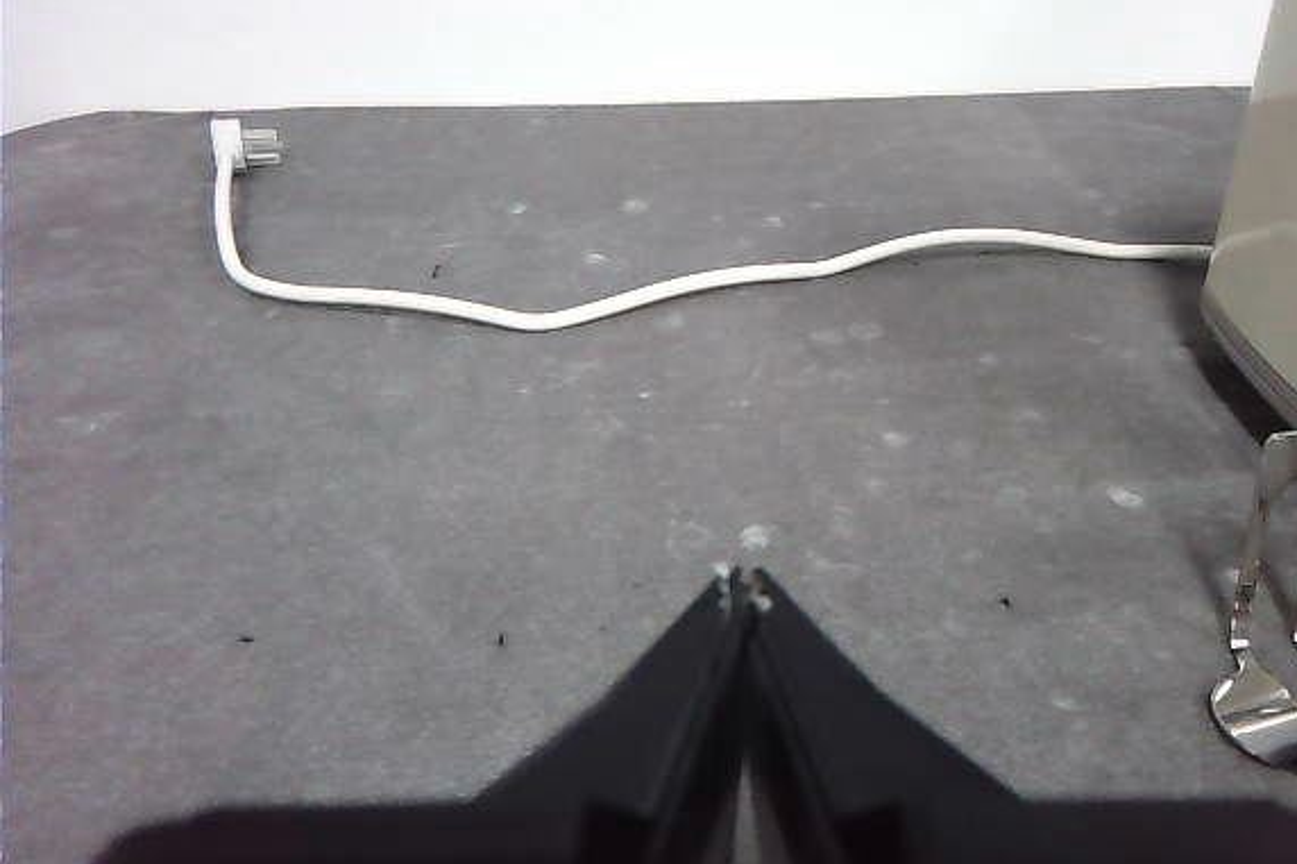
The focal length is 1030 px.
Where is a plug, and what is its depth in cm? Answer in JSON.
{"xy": [239, 146], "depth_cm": 60.2}
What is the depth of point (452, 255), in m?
0.513
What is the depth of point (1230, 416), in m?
0.381
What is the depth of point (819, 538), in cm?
32.5
